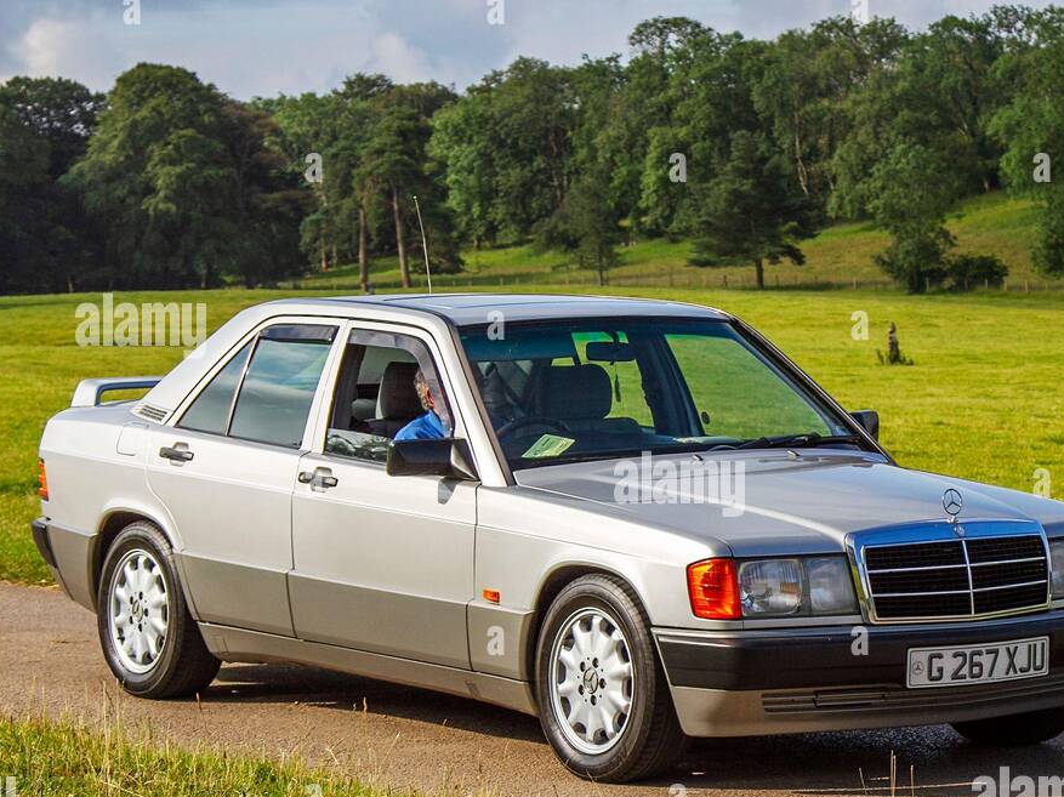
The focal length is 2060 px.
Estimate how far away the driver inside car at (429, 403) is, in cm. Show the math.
Edges: (418, 369), (418, 440)
True span ≈ 30.9 cm
Apparent span = 440 - 369 = 71 px
Depth = focal length · true span / apparent span = 2060 · 30.9 / 71 = 896.5 cm
